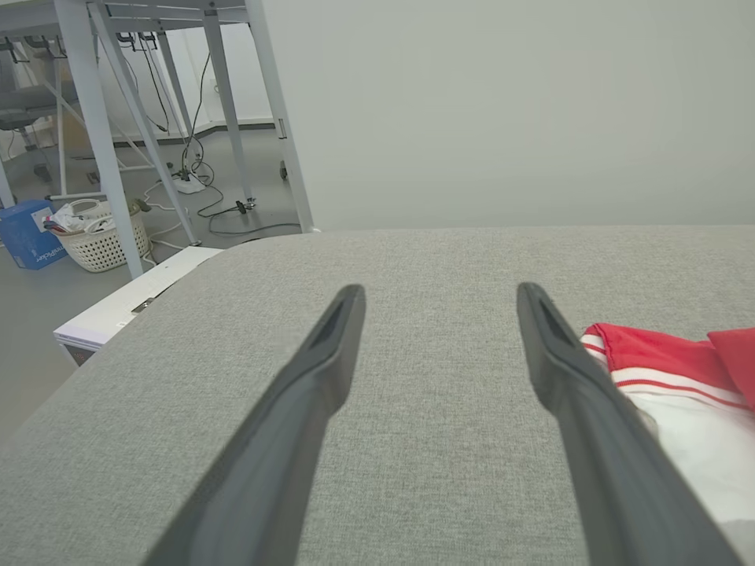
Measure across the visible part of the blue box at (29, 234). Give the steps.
Physical size: about 22.6 cm
Endpoints: (17, 204), (42, 266)
Size in the image = sqrt((42 - 17)^2 + (266 - 204)^2) = 67 px
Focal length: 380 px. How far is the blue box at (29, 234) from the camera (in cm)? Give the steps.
Distance from the camera = focal length * physical size / size in the image = 380 * 22.6 / 67 = 128.2 cm
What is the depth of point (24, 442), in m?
0.255
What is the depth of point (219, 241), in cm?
138.6
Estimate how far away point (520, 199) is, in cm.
68.8
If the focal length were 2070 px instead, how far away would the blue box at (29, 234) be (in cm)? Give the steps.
Distance from the camera = focal length * physical size / size in the image = 2070 * 22.6 / 67 = 698.2 cm
